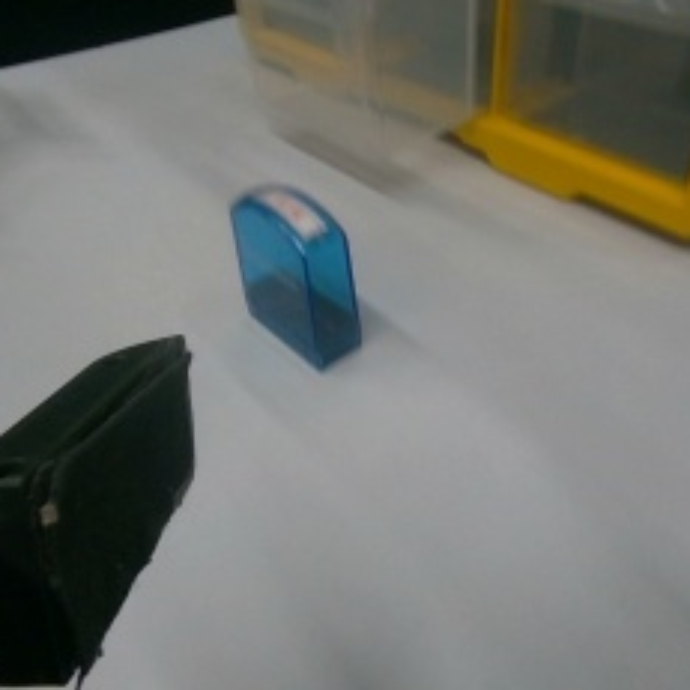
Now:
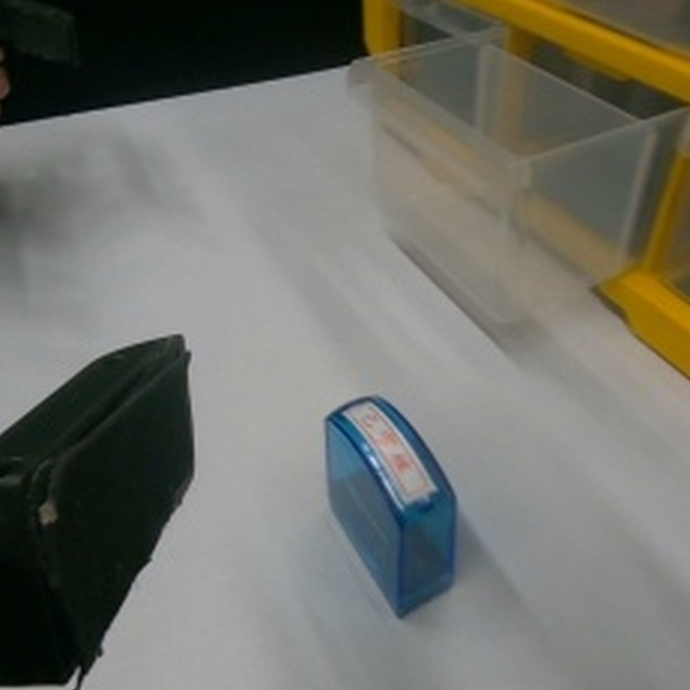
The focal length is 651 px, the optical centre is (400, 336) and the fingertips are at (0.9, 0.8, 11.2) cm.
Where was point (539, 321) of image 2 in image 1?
[414, 171]
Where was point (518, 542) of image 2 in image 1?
[413, 312]
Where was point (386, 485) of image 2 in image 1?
[288, 233]
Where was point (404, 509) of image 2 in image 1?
[305, 249]
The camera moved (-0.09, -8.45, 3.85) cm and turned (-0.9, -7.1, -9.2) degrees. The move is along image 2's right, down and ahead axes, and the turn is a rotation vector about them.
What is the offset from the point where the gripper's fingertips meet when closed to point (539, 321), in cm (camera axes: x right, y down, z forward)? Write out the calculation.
Same point in image 1: (414, 171)
Lens distortion: small
Corrected for the turn = (414, 171) rotated by (0.9, 7.1, 9.2) degrees = (523, 169)
Parallax in y = 169 - 321 = -152 px
Pixels from centre = 169 - 336 = -167 px
Depth = (focal length * move down - pixels from centre * move ahead) / parallax = (651 * (-8.45) - (-167) * 3.85) / (-152) = (-5500.95 - (-642.95)) / (-152) = -4858 / (-152) = 32.0 cm
Right of the camera = (x - centre x) * depth / focal length = (539 - 400) * 32.0 / 651 = 6.8 cm
Down from the camera = (y - centre y) * depth / focal length = (321 - 336) * 32.0 / 651 = -0.7 cm
Offset = (right, down, depth) - fingertips = (6.8, -0.7, 32.0) - (0.9, 0.8, 11.2) = (5.9, -1.5, 20.8) cm
Between the fingers? no
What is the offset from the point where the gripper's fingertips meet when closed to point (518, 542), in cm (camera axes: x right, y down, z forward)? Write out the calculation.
Same point in image 1: (413, 312)
Lens distortion: small
Corrected for the turn = (413, 312) rotated by (0.9, 7.1, 9.2) degrees = (499, 310)
Parallax in y = 310 - 542 = -232 px
Pixels from centre = 310 - 336 = -26 px
Depth = (focal length * move down - pixels from centre * move ahead) / parallax = (651 * (-8.45) - (-26) * 3.85) / (-232) = (-5500.95 - (-100.1)) / (-232) = -5400.85 / (-232) = 23.3 cm
Right of the camera = (x - centre x) * depth / focal length = (518 - 400) * 23.3 / 651 = 4.2 cm
Down from the camera = (y - centre y) * depth / focal length = (542 - 336) * 23.3 / 651 = 7.4 cm
Offset = (right, down, depth) - fingertips = (4.2, 7.4, 23.3) - (0.9, 0.8, 11.2) = (3.3, 6.6, 12.1) cm
Between the fingers? no
